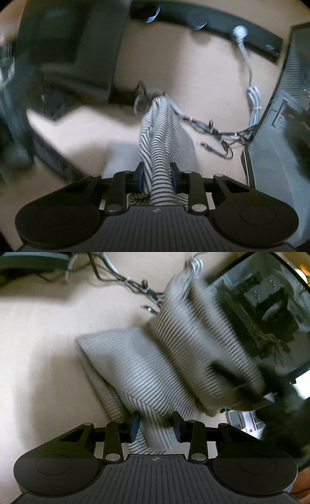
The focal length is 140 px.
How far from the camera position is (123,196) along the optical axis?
6.4 centimetres

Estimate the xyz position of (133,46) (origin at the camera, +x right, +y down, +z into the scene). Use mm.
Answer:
(-82, -293, 427)

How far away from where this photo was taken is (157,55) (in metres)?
0.415

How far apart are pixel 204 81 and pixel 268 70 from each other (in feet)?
0.675

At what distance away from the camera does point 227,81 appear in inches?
14.57

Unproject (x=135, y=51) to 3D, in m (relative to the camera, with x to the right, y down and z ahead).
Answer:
(-0.077, -0.279, 0.433)

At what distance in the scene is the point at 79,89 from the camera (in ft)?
1.132

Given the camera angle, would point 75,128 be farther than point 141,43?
No

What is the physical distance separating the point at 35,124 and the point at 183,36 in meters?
0.518

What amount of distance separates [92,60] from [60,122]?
0.198 m

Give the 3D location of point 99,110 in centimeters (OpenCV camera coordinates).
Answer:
(-18.4, -6.9, 42.1)

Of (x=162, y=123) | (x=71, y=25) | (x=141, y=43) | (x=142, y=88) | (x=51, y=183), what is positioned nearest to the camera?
(x=162, y=123)

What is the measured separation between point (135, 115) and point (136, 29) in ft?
0.977

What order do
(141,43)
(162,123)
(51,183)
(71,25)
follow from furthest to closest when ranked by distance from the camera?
(141,43)
(71,25)
(51,183)
(162,123)

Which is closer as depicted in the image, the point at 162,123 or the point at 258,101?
the point at 162,123

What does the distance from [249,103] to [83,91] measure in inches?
18.71

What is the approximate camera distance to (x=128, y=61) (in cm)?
46.1

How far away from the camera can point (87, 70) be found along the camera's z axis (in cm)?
30.9

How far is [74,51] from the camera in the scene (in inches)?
12.07

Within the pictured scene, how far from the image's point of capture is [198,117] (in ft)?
1.484

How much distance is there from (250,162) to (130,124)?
0.325 m

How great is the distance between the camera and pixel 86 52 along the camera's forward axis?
29.1 cm

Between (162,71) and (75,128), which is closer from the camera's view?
(75,128)
